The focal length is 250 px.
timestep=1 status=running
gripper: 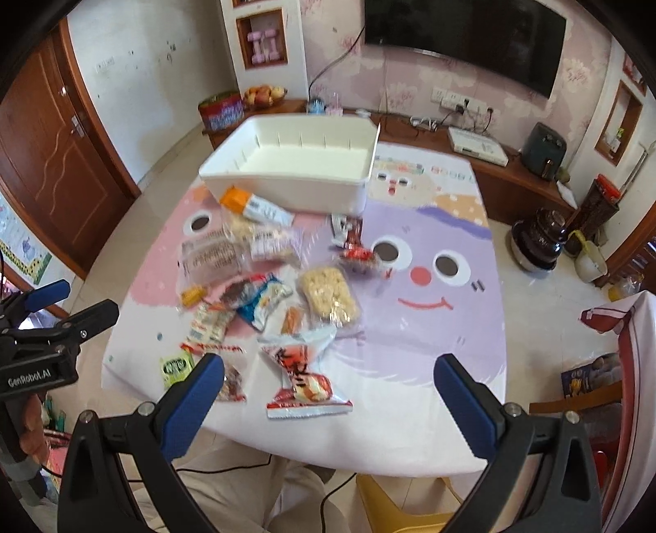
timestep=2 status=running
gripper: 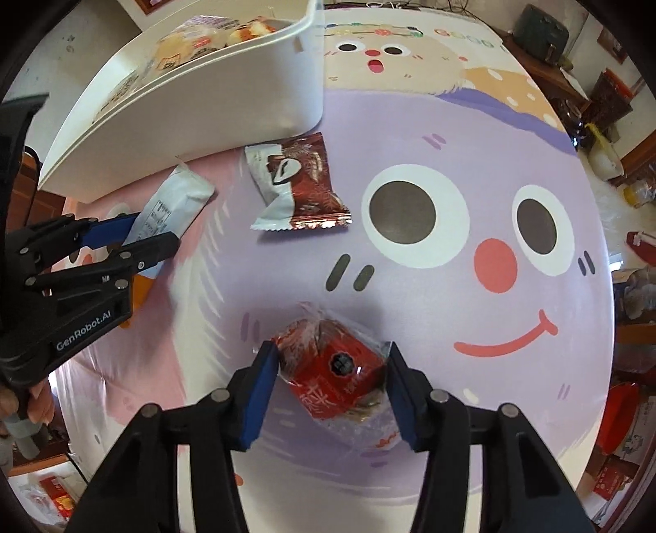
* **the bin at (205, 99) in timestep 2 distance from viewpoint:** 0.101 meters
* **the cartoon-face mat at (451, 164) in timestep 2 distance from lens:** 0.135 meters
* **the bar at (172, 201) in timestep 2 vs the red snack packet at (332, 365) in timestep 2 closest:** The red snack packet
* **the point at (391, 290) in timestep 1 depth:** 0.346 meters
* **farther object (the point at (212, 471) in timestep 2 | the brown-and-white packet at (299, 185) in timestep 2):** The brown-and-white packet at (299, 185) in timestep 2
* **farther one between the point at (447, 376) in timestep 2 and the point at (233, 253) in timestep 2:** The point at (233, 253) in timestep 2
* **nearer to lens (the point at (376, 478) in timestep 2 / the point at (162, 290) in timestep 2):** The point at (376, 478) in timestep 2
